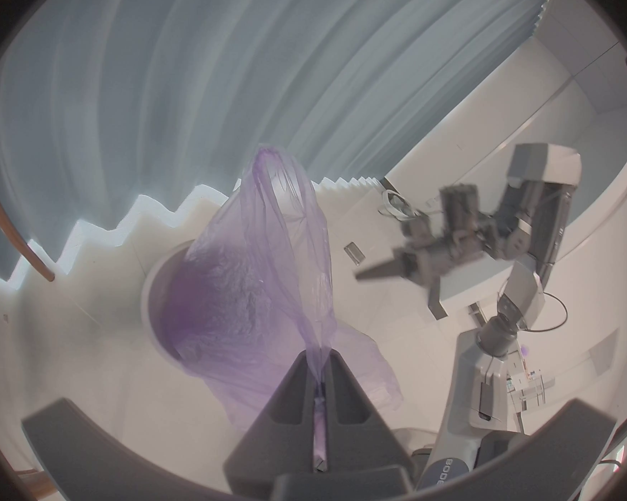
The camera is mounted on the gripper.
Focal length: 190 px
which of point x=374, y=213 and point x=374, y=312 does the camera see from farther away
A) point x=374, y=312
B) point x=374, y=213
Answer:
B
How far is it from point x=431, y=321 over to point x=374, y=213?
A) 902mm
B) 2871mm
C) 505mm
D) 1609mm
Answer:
A
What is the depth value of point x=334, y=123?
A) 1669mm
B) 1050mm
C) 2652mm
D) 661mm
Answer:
D
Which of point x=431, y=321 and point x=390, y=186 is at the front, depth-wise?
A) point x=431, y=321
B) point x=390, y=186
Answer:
A
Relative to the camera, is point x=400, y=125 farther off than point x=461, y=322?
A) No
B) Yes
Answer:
A
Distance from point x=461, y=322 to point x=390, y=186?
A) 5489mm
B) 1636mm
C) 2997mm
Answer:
B
